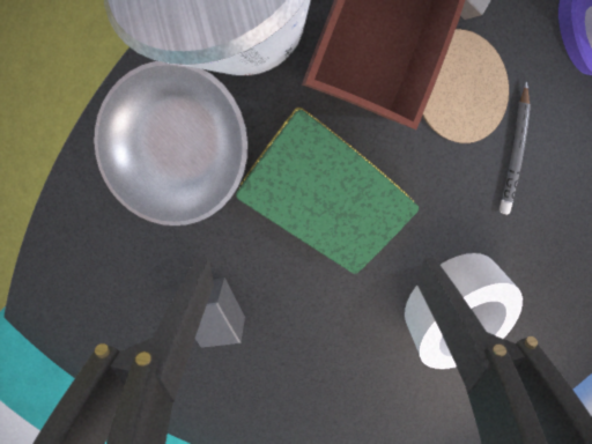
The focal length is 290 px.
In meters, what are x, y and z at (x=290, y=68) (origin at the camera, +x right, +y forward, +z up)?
(-0.003, 0.171, 0.100)

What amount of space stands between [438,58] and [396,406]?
0.456 metres

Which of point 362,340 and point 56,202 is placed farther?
point 362,340

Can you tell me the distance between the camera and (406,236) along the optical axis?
9.02 inches

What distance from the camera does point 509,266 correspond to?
251 mm

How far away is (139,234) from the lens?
0.223 meters

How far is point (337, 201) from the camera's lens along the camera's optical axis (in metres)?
0.186

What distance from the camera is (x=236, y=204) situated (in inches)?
8.39

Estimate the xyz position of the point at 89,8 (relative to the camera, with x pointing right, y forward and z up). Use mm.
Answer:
(-693, 601, 716)

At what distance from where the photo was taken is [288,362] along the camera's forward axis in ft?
0.985

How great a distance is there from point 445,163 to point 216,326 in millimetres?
227

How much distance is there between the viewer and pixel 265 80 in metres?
0.174

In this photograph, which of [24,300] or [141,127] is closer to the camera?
[141,127]

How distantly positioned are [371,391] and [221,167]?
34.5 cm

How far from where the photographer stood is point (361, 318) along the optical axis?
270mm

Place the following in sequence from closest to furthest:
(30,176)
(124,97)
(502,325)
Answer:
(124,97), (502,325), (30,176)

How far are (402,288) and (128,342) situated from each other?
1.042 feet

